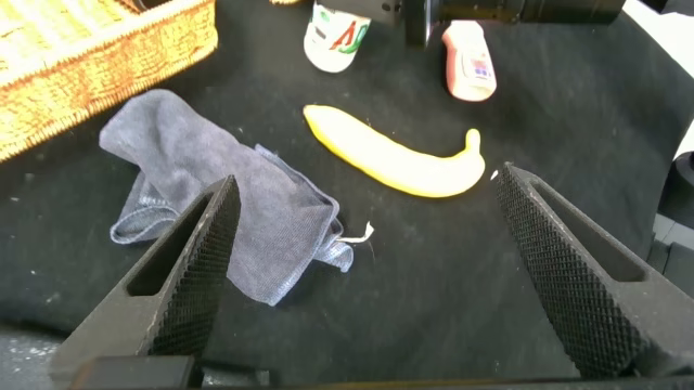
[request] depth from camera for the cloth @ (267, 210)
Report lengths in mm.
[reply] 233 millimeters.
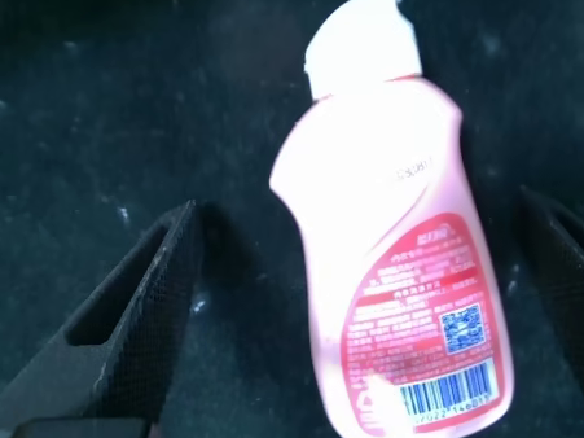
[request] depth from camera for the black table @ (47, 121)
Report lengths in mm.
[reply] 128 millimeters.
